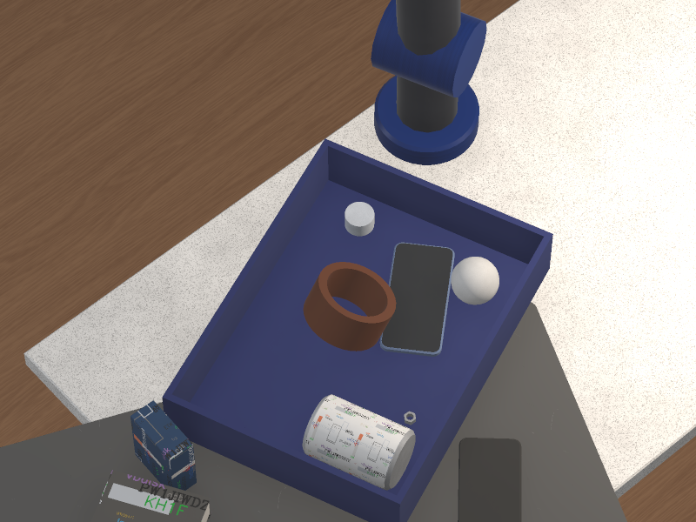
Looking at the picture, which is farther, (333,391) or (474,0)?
(474,0)

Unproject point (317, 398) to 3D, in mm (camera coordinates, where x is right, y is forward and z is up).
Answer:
(-35, 3396, -159)

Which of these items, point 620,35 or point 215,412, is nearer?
point 215,412

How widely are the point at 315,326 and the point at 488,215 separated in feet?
0.815

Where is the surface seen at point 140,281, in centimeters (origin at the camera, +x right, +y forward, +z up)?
(-24.6, 348.8, -2.4)

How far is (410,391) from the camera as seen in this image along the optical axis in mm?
3402

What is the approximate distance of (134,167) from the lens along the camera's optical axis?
4728 millimetres

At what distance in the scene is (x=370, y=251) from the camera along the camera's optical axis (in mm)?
3506

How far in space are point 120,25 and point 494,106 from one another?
1391 mm

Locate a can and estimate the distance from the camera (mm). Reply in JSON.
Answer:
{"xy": [358, 442], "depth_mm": 3285}

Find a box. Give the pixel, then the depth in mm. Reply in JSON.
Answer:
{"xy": [163, 447], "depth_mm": 3262}

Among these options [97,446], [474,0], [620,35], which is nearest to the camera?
[97,446]

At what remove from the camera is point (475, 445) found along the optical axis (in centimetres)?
335.6

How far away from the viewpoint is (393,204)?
3535 mm

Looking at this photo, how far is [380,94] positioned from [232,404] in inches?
17.89

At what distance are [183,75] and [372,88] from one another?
31.2 centimetres

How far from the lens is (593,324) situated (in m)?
3.453

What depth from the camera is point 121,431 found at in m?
3.377

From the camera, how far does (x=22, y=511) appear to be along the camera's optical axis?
3321mm
